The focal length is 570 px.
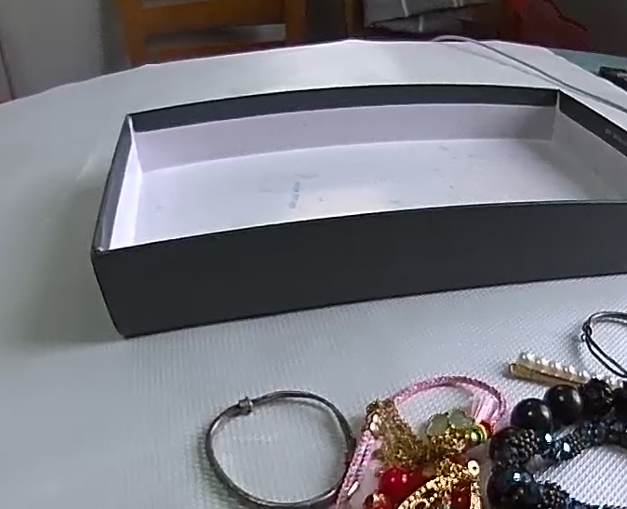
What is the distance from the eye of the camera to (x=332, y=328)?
0.219 m

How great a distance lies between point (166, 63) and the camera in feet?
2.054

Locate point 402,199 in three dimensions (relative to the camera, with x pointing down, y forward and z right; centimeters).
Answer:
(-3.0, 30.3, 4.7)

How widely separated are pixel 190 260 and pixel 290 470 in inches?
3.29

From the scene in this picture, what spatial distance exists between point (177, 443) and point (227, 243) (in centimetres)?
7.2

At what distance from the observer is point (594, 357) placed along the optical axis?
20.4cm

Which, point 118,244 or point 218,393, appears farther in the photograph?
point 118,244

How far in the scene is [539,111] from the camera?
0.383 meters

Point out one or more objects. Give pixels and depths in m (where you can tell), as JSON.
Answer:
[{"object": "thin grey metal bangle", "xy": [274, 450]}, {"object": "dark blue beaded bracelet", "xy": [587, 474]}, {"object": "pearl hair clip", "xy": [547, 370], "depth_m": 0.193}]

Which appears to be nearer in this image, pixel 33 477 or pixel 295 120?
pixel 33 477

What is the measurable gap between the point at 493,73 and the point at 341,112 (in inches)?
10.90

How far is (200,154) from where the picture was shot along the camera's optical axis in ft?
1.161

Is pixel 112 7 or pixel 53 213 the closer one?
pixel 53 213

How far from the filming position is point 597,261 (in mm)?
244

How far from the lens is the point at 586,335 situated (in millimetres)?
209

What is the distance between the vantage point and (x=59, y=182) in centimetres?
36.1

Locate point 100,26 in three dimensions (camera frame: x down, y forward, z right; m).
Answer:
(-0.566, 1.221, -0.480)

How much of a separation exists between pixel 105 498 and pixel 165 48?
4.099 ft
